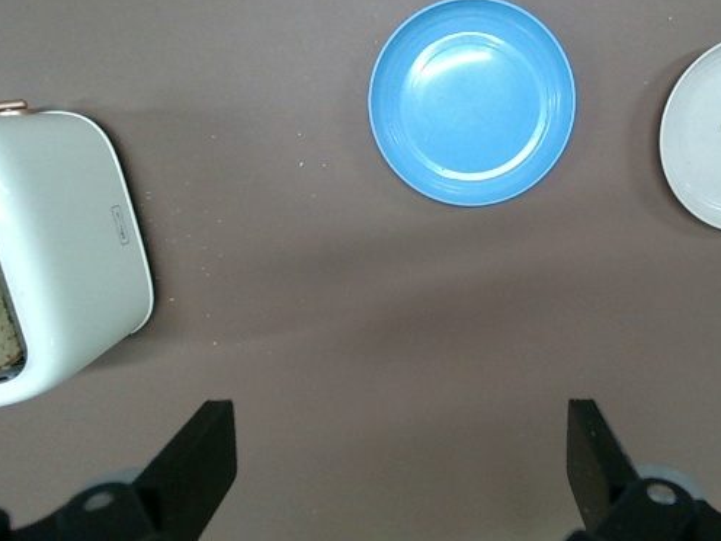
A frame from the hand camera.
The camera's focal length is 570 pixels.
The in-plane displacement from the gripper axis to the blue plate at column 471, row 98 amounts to 41 mm to the right and 125 mm up.
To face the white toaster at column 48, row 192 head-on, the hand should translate 299 mm to the left and 42 mm up.
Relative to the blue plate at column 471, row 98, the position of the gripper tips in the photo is lower.
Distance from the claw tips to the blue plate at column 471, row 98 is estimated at 422 mm.
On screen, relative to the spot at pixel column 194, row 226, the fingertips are lower.
